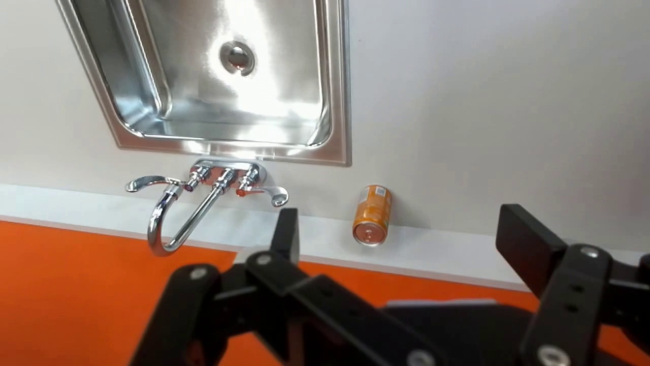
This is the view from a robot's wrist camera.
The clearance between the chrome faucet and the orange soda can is 5.1 inches.
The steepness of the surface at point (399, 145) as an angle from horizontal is 0°.
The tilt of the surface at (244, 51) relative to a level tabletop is 4°.
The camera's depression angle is 52°.
